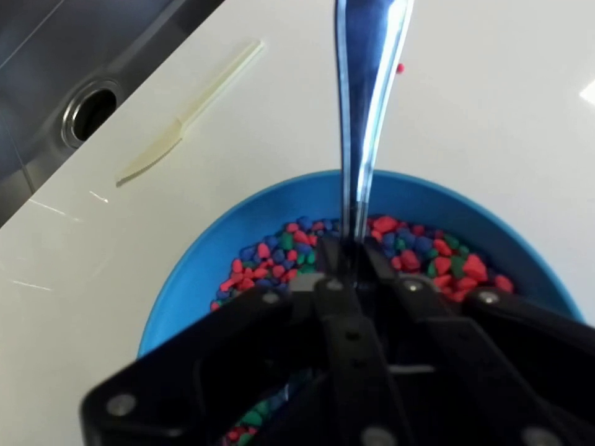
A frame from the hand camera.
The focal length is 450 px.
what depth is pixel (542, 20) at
25.5 centimeters
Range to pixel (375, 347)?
9.6 centimeters
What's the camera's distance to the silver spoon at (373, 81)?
13.2 centimeters
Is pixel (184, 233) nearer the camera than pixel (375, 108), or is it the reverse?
pixel (375, 108)
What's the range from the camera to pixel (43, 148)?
68.9 centimeters
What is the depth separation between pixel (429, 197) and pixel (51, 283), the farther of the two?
15.1 centimeters
